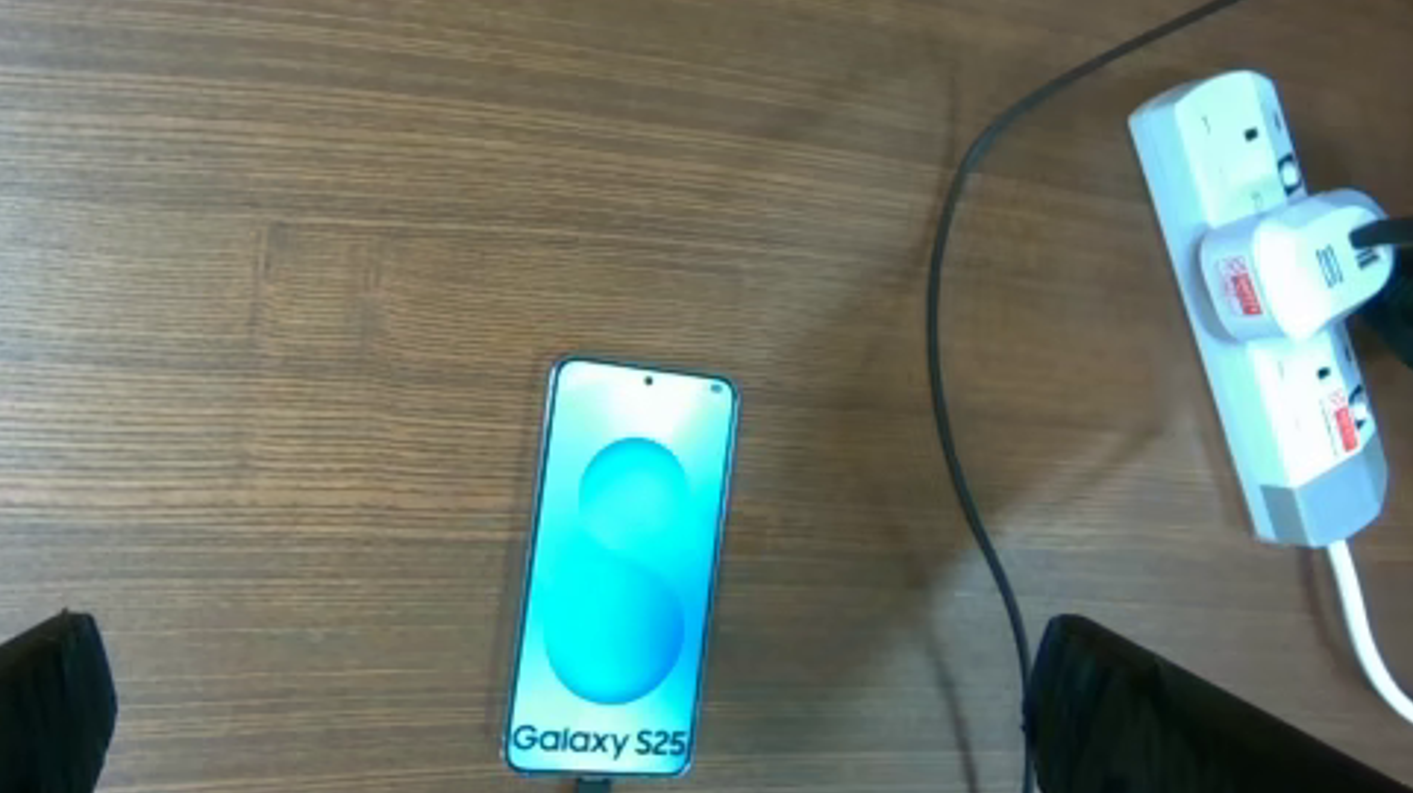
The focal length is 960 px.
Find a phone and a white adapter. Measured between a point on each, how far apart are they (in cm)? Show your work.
Phone: at (641, 424), depth ≈ 34.2 cm
White adapter: at (1273, 277), depth ≈ 36.4 cm
Gap in the image plane ≈ 25.1 cm
Depth gap = 36.4 − 34.2 = 2.2 cm
Straight-line distance = √(gap in the image plane² + depth gap²) = √(25.1² + 2.2²) = 25.2 cm
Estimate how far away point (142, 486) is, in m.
0.306
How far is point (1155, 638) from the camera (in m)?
0.410
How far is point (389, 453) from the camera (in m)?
0.327
